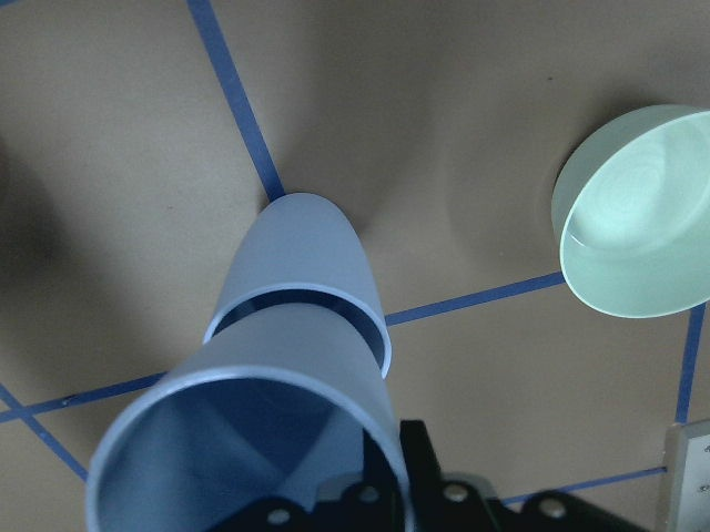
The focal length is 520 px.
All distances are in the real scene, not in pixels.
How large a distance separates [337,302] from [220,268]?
108 millimetres

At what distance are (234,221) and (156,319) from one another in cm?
9.1

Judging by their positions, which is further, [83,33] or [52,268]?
[52,268]

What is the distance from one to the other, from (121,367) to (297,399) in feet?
0.602

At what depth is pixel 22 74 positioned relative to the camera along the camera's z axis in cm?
24.4

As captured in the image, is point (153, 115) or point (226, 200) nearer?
point (153, 115)

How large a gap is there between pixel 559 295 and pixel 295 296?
0.189 metres

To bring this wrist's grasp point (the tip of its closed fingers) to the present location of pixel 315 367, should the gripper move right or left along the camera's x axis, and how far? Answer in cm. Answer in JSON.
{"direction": "left", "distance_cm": 2.2}

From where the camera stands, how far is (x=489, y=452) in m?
0.425

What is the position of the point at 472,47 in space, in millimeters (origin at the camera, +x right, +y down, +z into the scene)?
(55, -105, 247)

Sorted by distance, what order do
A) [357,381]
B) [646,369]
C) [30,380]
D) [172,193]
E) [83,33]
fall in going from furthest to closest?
[646,369], [30,380], [172,193], [83,33], [357,381]

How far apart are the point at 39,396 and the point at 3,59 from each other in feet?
0.768

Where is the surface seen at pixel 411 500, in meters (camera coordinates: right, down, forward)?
(0.012, 0.054, 0.120)

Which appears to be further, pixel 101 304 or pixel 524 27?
pixel 101 304

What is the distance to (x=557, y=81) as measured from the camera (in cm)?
25.9

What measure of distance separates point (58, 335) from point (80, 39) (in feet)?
0.624

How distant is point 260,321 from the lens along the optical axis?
6.74 inches

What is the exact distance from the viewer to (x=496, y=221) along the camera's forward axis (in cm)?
30.2

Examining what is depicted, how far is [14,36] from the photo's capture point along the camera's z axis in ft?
0.768

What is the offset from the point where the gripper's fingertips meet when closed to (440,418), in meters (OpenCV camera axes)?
(0.053, 0.060, 0.238)

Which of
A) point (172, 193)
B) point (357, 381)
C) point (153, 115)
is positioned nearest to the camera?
point (357, 381)

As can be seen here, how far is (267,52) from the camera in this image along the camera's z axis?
0.802 feet

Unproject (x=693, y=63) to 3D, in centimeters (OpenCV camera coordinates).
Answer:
(16.9, -10.2, 25.7)

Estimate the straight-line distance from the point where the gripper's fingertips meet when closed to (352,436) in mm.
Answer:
40

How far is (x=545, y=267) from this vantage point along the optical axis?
0.323m

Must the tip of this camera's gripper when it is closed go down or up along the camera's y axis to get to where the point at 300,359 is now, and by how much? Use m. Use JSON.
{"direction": "up", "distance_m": 0.033}

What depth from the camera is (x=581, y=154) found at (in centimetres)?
26.4
